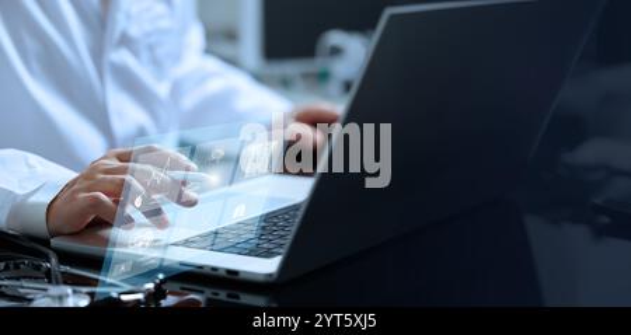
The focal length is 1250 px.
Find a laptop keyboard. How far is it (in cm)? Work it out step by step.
Position in the image: (250, 236)
Edges: (174, 244), (295, 226)
Size in the image = √((295 - 174)² + (244 - 226)²) = 122 px
Physical size ≈ 13.0 cm
Depth = focal length · physical size / size in the image = 1250 · 13.0 / 122 = 133.2 cm
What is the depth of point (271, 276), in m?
1.22
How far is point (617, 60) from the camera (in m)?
1.68
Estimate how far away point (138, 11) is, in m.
1.98
